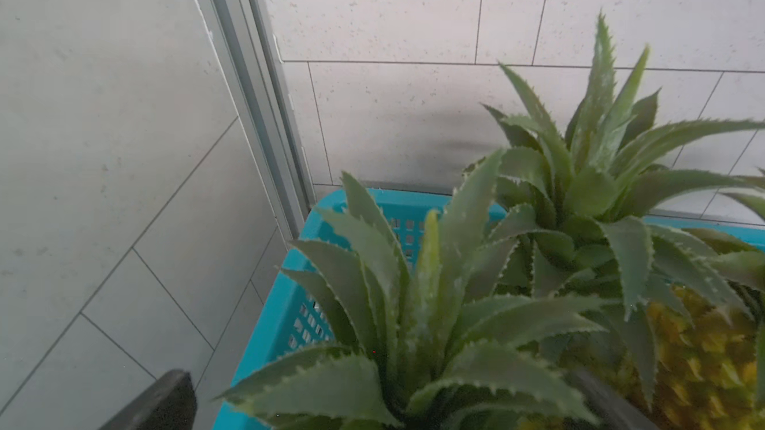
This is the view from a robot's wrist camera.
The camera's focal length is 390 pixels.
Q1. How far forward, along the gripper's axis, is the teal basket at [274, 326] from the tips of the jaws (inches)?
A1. roughly 4.3 in

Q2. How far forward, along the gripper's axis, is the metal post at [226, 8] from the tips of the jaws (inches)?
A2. roughly 7.9 in

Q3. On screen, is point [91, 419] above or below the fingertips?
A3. below

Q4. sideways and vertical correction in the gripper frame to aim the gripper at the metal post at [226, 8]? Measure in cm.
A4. left 9.9 cm, up 5.8 cm

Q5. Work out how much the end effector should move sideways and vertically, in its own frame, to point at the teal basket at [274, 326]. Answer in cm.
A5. left 6.6 cm, down 10.7 cm

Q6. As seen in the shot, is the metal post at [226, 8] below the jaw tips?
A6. no

